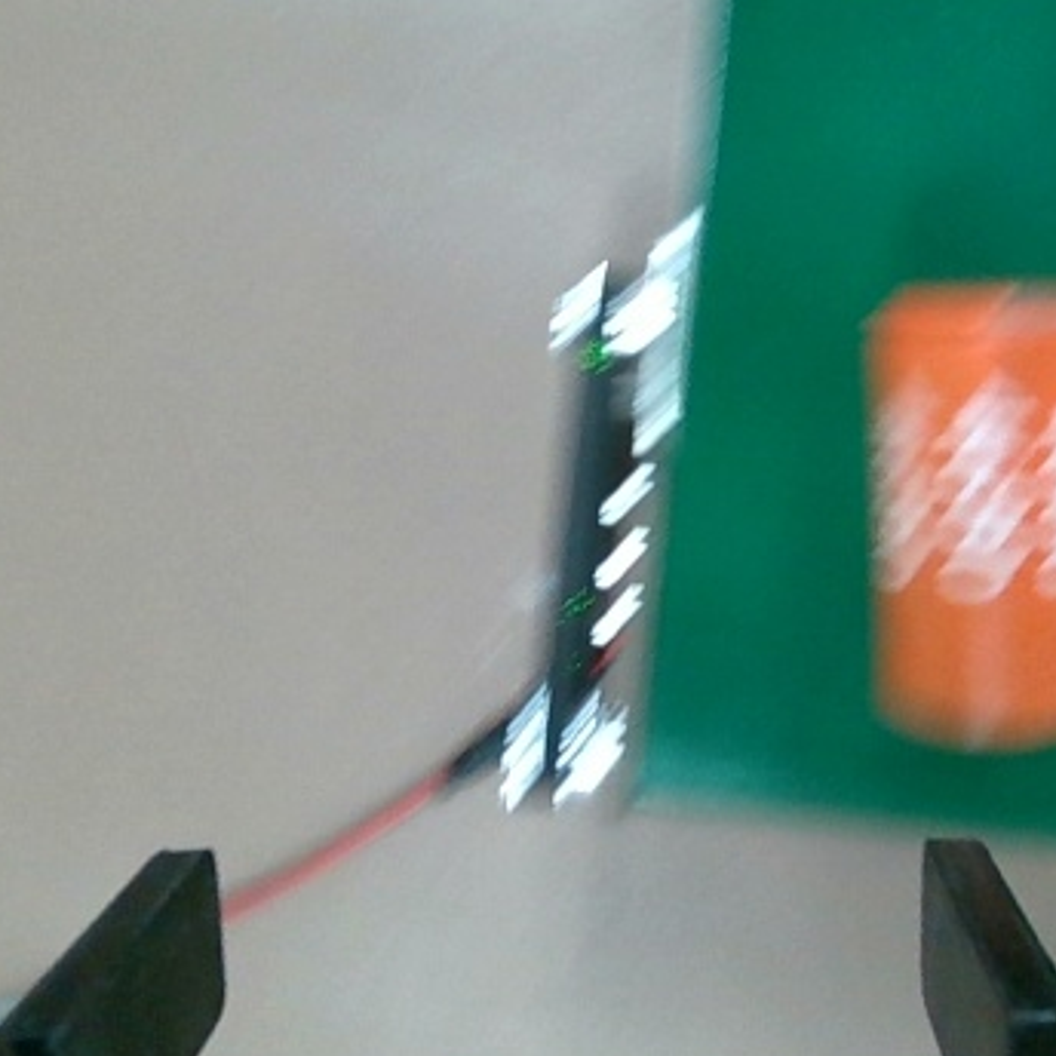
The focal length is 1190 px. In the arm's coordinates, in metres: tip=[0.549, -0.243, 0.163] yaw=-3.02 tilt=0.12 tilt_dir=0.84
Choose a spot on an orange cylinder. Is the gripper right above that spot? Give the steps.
Orange cylinder: at (993, 508)
Spot straight below the gripper: (649, 623)
Offset right in the picture ≈ 0.069 m
Offset up in the picture ≈ 0.033 m
Picture right, in the arm's axes = (cos(yaw), sin(yaw)) = (cos(-3.02), sin(-3.02)) = (-0.993, -0.121)
Picture up, in the arm's axes = (-sin(yaw), cos(yaw)) = (0.121, -0.993)
Move = offset right · picture right + offset up · picture up = 0.069 · (-0.993, -0.121) + 0.033 · (0.121, -0.993) = (-0.065, -0.041) m
Target = tip + move = (0.549, -0.243) + (-0.065, -0.041) = (0.484, -0.284) m
Distance to move = √((-0.065)² + (-0.041)²) = 0.077 m
Lined up (within 0.02 m)? 0.077 ≥ 0.02, so no
